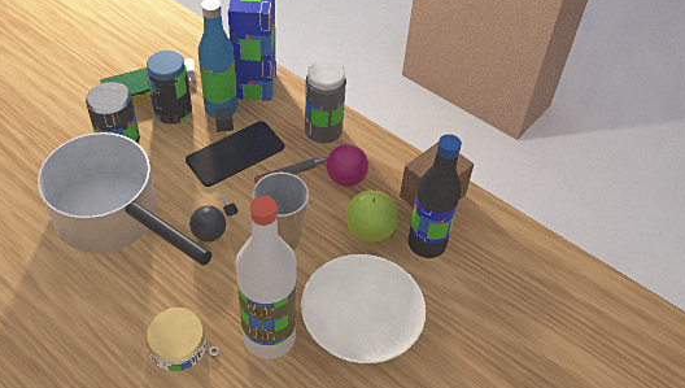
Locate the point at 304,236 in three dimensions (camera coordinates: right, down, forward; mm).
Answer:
(-60, 67, 1236)

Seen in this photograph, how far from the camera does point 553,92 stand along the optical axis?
102.21 inches

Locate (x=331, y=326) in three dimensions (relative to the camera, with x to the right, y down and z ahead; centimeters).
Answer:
(-1.6, 18.9, 113.5)

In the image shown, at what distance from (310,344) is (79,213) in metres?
0.433

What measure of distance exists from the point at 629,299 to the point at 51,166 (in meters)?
0.897

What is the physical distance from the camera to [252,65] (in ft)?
4.440

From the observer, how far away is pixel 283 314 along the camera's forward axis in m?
1.021

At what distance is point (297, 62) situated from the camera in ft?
9.006

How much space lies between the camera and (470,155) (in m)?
2.513

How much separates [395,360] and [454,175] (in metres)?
0.270

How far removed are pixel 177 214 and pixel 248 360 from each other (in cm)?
28.2

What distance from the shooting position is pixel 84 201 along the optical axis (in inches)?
49.24

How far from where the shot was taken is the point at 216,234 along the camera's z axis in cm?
118.9

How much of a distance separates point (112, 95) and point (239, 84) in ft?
0.777

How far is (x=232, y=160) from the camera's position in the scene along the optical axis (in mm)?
1316

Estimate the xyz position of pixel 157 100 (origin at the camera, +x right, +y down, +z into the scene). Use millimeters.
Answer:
(-317, -160, 1324)

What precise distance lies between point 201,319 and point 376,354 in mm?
249

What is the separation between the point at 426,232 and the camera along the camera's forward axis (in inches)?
46.31
